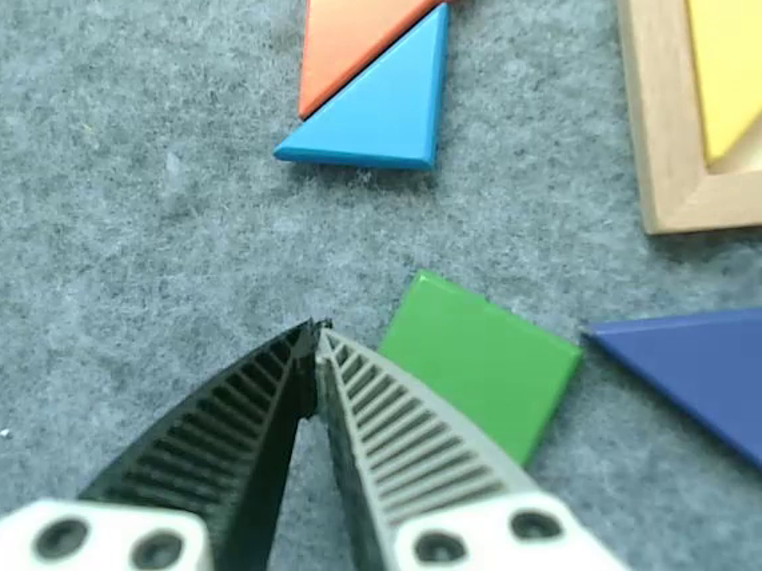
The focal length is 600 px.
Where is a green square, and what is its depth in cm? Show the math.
Position in the image: (482, 363)
Edges: (390, 323), (555, 409)
Size in pixels = √((555 − 390)² + (409 − 323)²) = 186 px
Real size ≈ 3.5 cm
Depth = focal length × real size / size in pixels = 600 × 3.5 / 186 = 11.3 cm
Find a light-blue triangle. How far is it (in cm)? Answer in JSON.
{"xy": [382, 111], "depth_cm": 12.5}
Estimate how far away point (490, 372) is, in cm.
11.8
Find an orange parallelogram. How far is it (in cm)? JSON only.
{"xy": [382, 4], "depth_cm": 12.6}
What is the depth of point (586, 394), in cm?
12.3
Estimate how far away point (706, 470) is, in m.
0.118
